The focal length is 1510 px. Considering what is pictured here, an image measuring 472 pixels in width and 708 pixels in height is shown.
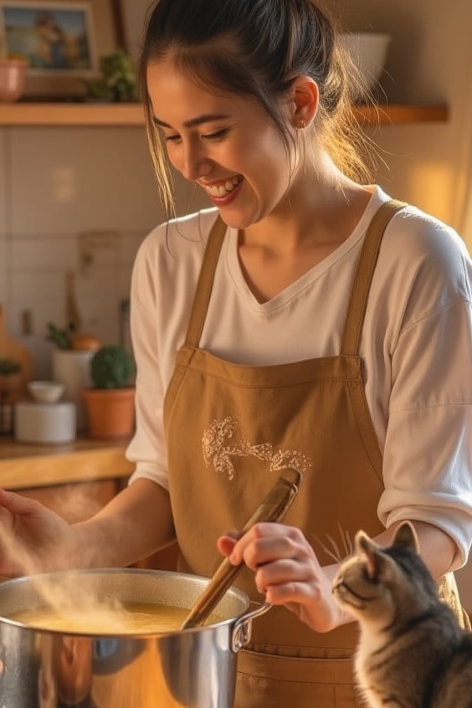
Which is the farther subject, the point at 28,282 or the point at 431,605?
the point at 28,282

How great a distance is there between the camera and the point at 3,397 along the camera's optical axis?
11.8ft

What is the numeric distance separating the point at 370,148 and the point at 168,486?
219 centimetres

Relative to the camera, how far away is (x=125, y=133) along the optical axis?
3.94m

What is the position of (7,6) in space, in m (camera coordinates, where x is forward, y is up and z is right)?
(3.61, 0.84, -0.55)

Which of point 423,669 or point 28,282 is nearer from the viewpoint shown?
point 423,669

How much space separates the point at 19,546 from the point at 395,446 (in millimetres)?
435

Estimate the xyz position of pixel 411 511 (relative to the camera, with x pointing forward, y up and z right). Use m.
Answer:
(1.60, -0.17, 0.19)

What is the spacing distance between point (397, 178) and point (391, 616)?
9.34 ft

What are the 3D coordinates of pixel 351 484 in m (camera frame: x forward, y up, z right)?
(1.74, -0.15, 0.13)

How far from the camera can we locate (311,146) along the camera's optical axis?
1.84 meters

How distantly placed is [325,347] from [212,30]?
15.3 inches

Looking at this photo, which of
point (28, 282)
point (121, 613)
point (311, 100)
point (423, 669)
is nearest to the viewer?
point (423, 669)

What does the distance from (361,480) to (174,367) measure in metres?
0.32

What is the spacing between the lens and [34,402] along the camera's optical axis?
3.57 m

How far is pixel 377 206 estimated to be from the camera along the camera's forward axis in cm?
180

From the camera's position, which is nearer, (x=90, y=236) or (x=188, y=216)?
(x=188, y=216)

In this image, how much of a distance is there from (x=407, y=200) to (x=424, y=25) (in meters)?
0.45

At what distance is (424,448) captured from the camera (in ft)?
5.27

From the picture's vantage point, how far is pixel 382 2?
398cm

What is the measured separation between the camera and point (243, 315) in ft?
6.15

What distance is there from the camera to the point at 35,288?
3826mm

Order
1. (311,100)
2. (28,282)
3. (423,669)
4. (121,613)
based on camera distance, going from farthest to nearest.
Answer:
(28,282) > (311,100) > (121,613) > (423,669)
